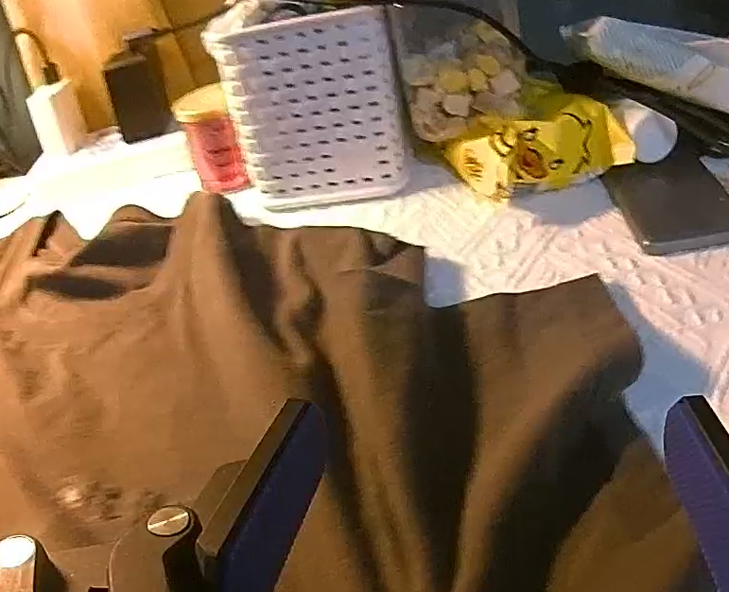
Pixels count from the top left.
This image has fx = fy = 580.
distance from camera to the point at 164,105 in cm?

41.4

distance from camera to the point at 357,200 in cm?

34.6

distance from camera to the point at 473,210 in cm?

31.4

distance from camera to the point at 156,415 in cm?

23.9

distance from camera to the point at 504,216 in cm?

30.3

distance from camera to the point at 413,24 in cm?

27.9

Give me the range from the camera to the point at 440,575. I need it in cm.

15.7

Compute the norm of the vector from the point at 440,575 to the point at 156,415. I need it in cm.

14.1

